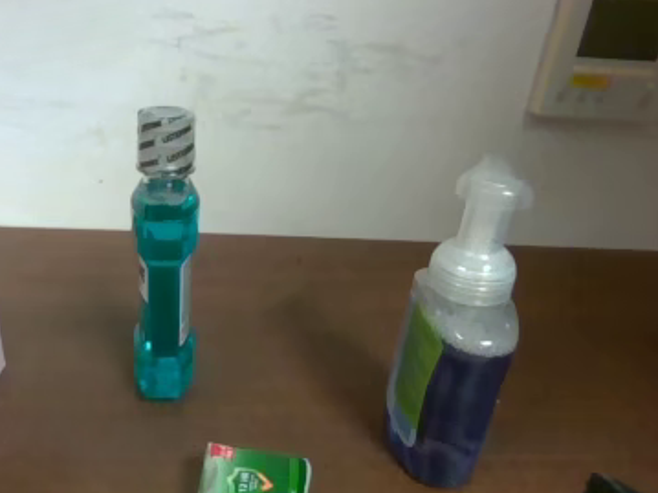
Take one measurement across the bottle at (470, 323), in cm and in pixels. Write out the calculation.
Real size ≈ 5.5 cm
Endpoints: (409, 308), (517, 335)
Apparent size = √((517 - 409)² + (335 - 308)²) = 111 px
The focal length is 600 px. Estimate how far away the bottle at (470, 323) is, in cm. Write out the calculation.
Distance = focal length × real size / apparent size = 600 × 5.5 / 111 = 29.7 cm
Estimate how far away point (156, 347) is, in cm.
36.8
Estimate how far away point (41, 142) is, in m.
0.574
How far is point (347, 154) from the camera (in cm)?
59.7
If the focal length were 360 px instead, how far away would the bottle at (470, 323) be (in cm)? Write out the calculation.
Distance = focal length × real size / apparent size = 360 × 5.5 / 111 = 17.8 cm
